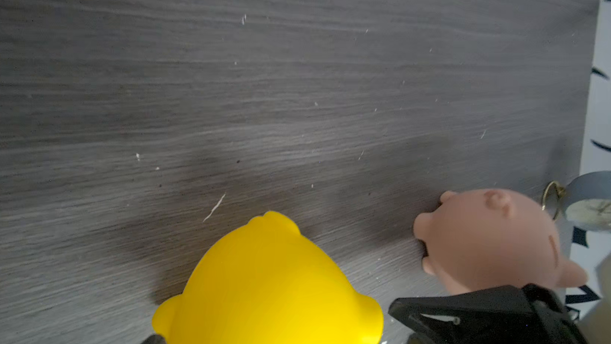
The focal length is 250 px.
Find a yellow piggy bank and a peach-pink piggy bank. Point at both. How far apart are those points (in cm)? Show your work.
Yellow piggy bank: at (266, 327), depth ~ 10.1 cm
Peach-pink piggy bank: at (488, 235), depth ~ 21.6 cm
Difference across the image ~ 18.7 cm
Depth difference = 21.6 - 10.1 = 11.5 cm
Distance = sqrt(difference across the image**2 + depth difference**2) = sqrt(18.7**2 + 11.5**2) = 22.0 cm
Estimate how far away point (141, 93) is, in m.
0.15
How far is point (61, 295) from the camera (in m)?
0.15
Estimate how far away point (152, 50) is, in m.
0.15
